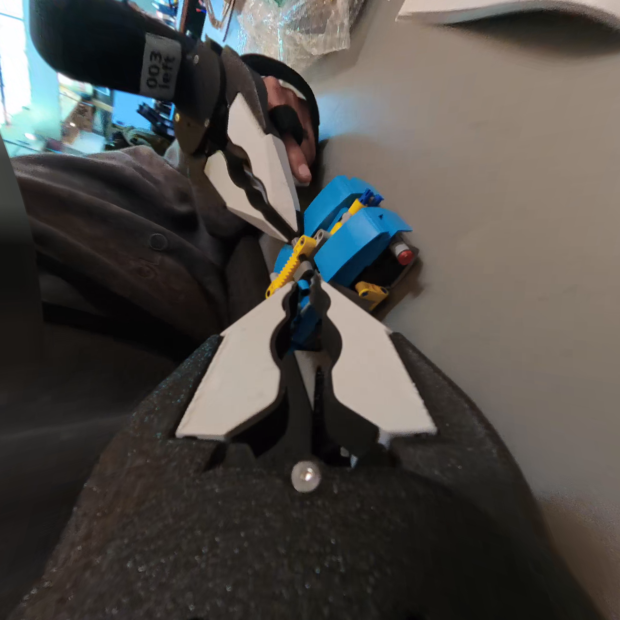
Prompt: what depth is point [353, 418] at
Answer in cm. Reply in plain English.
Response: Somewhere near 6.8 centimeters.

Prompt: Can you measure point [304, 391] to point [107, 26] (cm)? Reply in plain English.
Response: The distance is about 27.7 centimeters.

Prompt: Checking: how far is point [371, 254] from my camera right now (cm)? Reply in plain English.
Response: Close to 14.5 centimeters.

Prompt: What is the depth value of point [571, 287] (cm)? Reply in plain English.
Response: Depth: 10.8 centimeters.

